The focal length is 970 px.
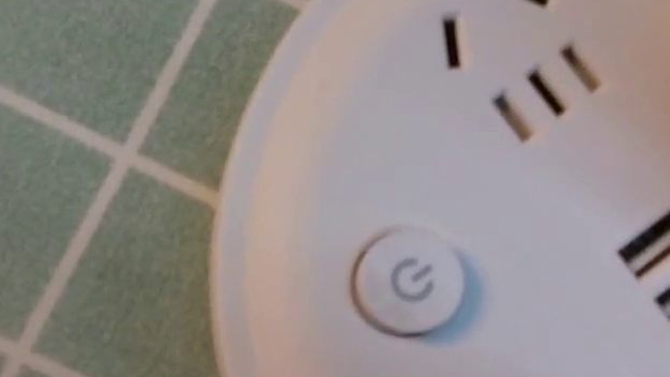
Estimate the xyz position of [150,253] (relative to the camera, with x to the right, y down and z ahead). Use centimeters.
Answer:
(-3.2, 1.1, 16.6)

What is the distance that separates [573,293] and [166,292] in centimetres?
6.7

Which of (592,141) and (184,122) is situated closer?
(592,141)

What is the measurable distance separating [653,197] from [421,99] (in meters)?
0.04

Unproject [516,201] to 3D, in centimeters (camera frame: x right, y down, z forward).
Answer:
(2.6, 0.2, 14.2)

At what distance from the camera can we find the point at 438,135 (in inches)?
5.63

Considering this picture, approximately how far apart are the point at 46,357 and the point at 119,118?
1.71 inches

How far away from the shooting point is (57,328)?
6.34 inches

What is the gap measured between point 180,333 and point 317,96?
0.161 feet

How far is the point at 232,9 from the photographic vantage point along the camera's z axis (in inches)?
6.94

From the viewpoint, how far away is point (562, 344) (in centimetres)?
13.9

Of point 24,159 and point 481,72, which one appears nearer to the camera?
point 481,72

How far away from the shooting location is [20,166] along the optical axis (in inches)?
6.53

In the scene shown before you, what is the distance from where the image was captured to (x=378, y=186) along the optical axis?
0.460 ft

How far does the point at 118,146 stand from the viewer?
16.9cm

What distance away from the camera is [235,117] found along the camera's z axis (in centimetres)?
17.2

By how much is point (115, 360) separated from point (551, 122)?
3.16 inches

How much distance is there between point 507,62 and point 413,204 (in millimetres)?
26

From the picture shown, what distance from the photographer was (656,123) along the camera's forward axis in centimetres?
14.8

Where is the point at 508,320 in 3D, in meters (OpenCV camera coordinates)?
(0.025, 0.019, 0.138)
